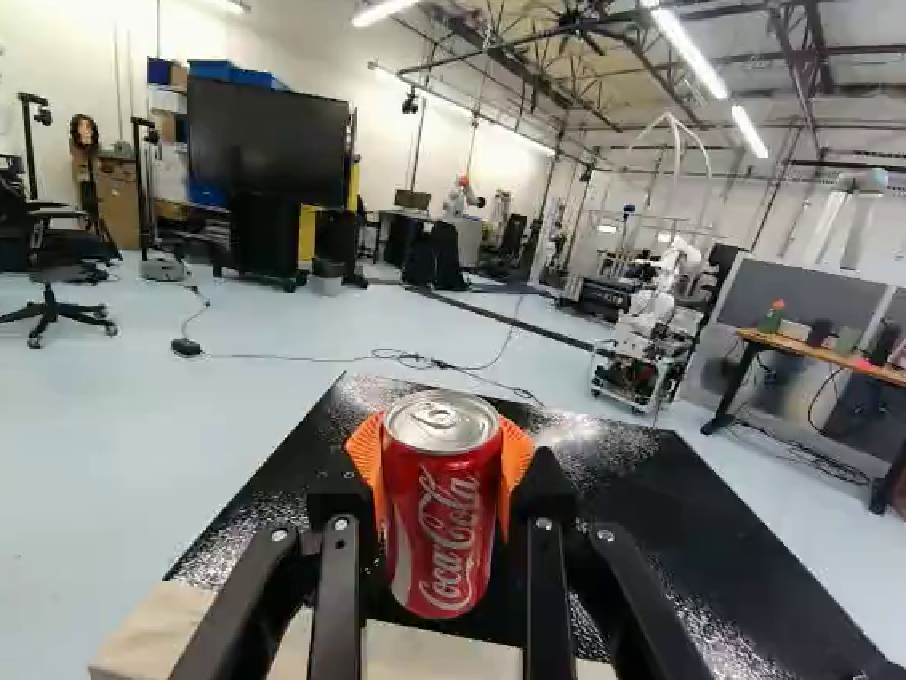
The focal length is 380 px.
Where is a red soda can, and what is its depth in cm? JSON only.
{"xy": [442, 519], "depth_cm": 17.3}
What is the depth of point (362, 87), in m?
5.85
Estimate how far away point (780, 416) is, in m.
2.78
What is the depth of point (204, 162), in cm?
365.5
